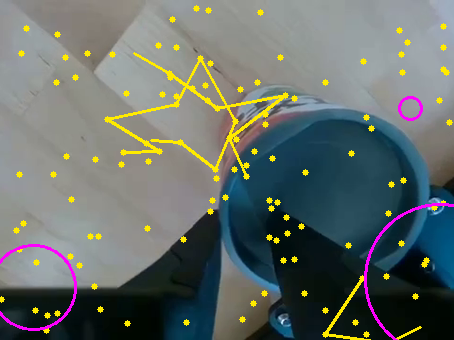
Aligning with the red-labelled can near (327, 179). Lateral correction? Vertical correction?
right by 2.4 centimetres; up by 1.7 centimetres
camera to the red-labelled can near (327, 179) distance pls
approx. 9.9 centimetres
